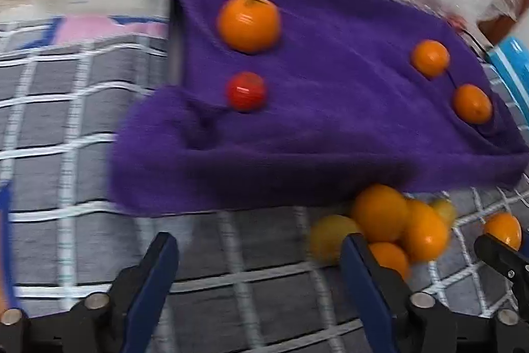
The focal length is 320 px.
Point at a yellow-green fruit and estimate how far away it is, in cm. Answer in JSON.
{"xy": [326, 237], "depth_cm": 14.9}
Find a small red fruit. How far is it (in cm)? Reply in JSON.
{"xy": [246, 87], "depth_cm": 17.9}
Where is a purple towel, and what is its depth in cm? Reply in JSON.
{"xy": [349, 117], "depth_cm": 21.4}
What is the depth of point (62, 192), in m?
0.135
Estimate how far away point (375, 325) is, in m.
0.076
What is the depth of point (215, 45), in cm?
20.4
